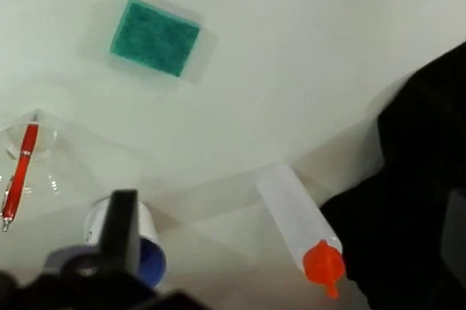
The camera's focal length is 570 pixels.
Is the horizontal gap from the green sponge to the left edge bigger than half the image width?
No
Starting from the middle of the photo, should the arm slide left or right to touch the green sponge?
Left
